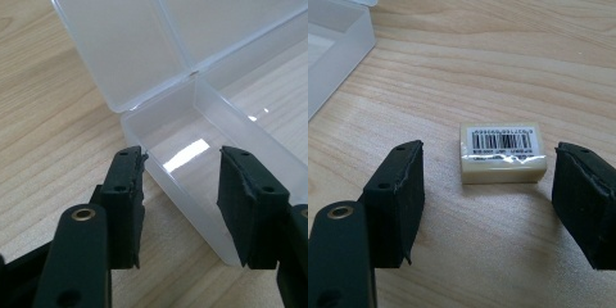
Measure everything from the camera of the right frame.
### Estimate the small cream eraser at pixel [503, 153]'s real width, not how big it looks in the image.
roughly 3.0 cm

